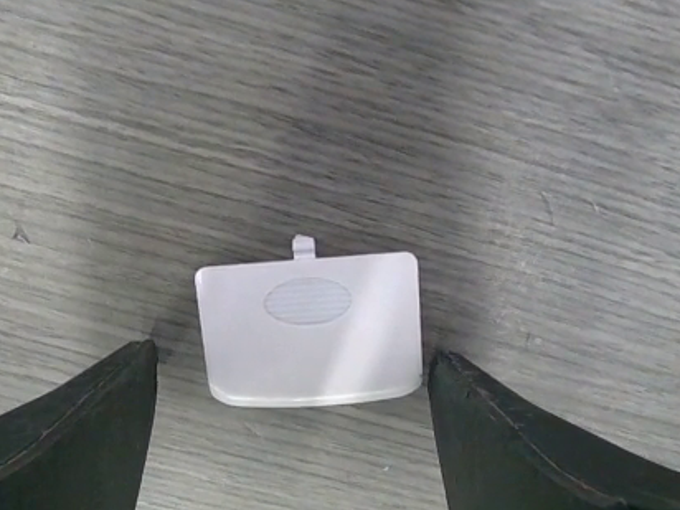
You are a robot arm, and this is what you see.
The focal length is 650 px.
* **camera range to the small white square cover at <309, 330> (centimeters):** 14.2
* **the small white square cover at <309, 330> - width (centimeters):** 4.8
